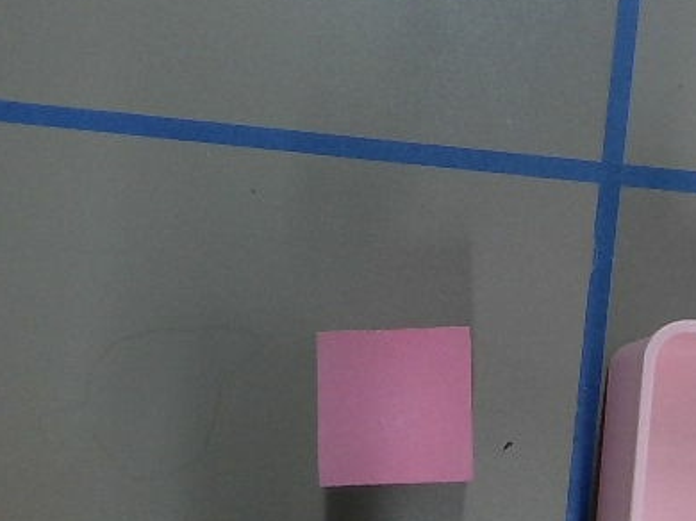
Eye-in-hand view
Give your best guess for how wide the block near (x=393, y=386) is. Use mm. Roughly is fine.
59 mm.

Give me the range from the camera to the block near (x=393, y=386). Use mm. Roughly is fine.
321 mm.

